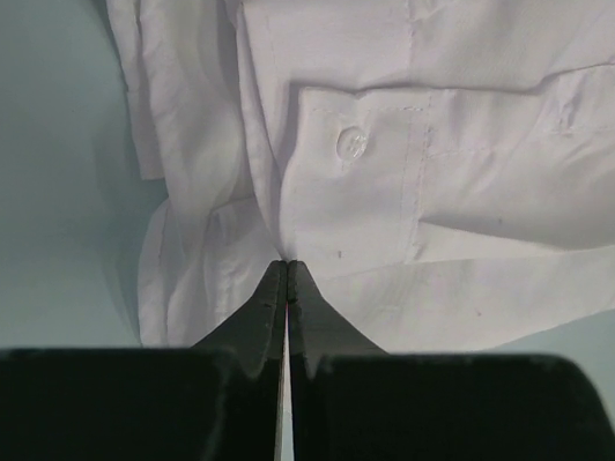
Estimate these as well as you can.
camera depth of the buttoned cuff at pixel [353, 145] - 15.0 cm
spatial distance the point at [384, 87] to the buttoned cuff at pixel [353, 145] - 2.2 cm
the point at [84, 158] depth estimate - 12.4 cm
distance camera to the point at [42, 213] - 12.6 cm
the point at [340, 73] observed depth - 14.2 cm
shallower of the point at [123, 362] and the point at [384, 87] - The point at [123, 362]
distance camera to the point at [414, 165] - 16.6 cm
estimated depth of the point at [336, 194] - 15.5 cm
